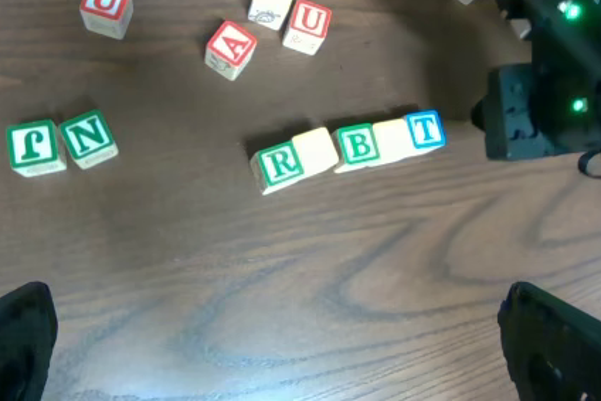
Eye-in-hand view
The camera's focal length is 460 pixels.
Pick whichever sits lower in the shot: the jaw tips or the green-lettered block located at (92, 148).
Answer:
the jaw tips
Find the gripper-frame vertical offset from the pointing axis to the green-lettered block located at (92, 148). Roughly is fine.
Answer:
down 7 cm
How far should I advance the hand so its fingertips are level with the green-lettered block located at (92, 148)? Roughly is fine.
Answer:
21 cm
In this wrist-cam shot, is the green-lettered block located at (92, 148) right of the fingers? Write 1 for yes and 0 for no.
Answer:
0
